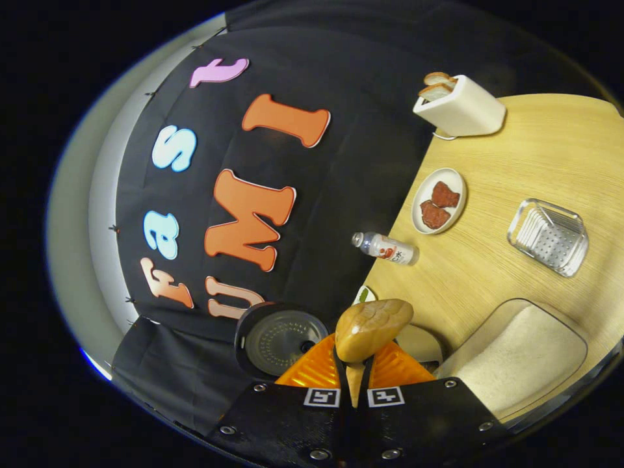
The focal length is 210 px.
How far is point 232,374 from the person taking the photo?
30.42 inches

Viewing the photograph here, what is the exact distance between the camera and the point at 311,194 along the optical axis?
2.398 ft

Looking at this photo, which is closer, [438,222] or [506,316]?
[506,316]

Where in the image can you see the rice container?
(519, 357)

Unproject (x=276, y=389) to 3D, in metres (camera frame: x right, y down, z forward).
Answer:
(-0.019, 0.073, 0.063)

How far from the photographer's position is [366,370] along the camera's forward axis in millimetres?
82

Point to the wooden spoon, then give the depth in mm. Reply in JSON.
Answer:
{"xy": [370, 330], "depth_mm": 87}

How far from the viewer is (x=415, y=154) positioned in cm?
66.9

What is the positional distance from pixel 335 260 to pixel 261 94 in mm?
805

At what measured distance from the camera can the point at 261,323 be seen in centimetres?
36.8

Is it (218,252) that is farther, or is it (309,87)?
(218,252)

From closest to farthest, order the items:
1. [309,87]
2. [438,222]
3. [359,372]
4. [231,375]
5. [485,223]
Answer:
[359,372] < [485,223] < [438,222] < [309,87] < [231,375]

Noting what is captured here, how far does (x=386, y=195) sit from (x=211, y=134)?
72.8 cm

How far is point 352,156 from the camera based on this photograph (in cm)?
68.1

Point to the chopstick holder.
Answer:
[548,237]

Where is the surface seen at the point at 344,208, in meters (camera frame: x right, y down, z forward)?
(0.116, -0.104, 0.751)

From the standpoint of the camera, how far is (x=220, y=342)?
0.988 meters

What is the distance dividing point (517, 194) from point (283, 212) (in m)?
0.709

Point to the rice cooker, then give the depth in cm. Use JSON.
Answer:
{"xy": [277, 338], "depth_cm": 38.2}

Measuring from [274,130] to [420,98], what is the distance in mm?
488

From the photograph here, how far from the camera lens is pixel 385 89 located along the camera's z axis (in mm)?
575
